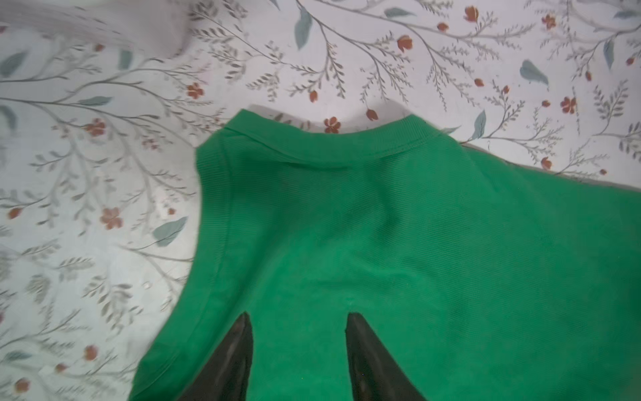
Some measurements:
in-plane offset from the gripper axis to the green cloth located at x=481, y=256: Right 16.0 cm, down 4.5 cm
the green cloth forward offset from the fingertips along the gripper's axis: 9.4 cm
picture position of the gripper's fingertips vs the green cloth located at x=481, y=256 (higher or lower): Lower
